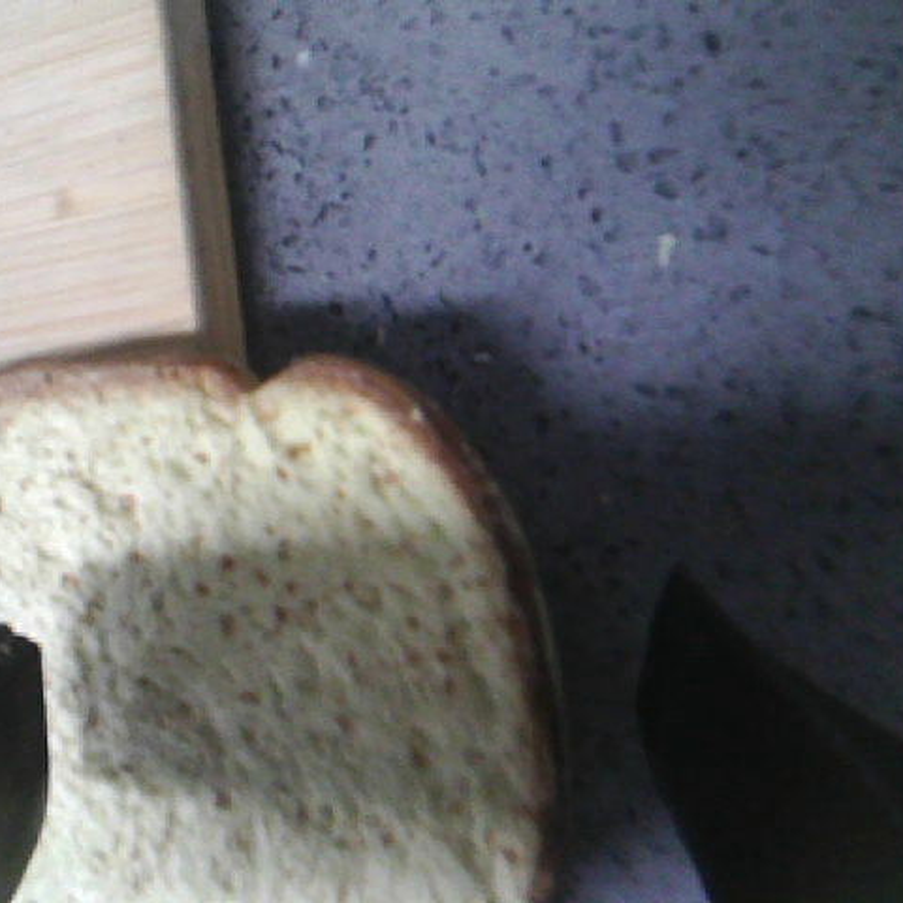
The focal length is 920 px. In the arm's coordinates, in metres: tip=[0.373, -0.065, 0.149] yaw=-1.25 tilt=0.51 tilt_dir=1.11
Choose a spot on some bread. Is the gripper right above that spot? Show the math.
Bread: at (271, 582)
Going straight down, the gripper lands at: (373, 660)
Error right in the picture: about -0.015 m
Error up in the picture: about 0.010 m
Picture right, in the arm's axes = (cos(yaw), sin(yaw)) = (cos(-1.25), sin(-1.25)) = (0.315, -0.949)
Picture up, in the arm's axes = (-sin(yaw), cos(yaw)) = (0.949, 0.315)
Move = error right * picture right + error up * picture up = -0.015 * (0.315, -0.949) + 0.010 * (0.949, 0.315) = (0.005, 0.017) m
Target = tip + move = (0.373, -0.065) + (0.005, 0.017) = (0.378, -0.048) m
Length of the move = sqrt(0.005^2 + 0.017^2) = 0.018 m
Lined up (within 0.02 m)? 0.018 < 0.02, so yes
